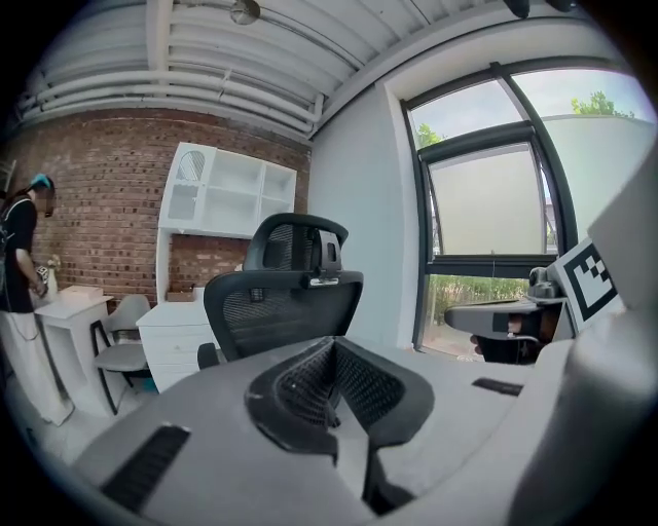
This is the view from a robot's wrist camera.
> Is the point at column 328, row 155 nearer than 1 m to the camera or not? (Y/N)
N.
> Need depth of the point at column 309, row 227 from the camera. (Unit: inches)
16.6
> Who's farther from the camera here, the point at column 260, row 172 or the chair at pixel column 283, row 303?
point at column 260, row 172
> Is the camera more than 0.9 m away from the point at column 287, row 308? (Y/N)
N.
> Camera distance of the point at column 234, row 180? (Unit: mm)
1176
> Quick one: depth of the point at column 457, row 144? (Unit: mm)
741
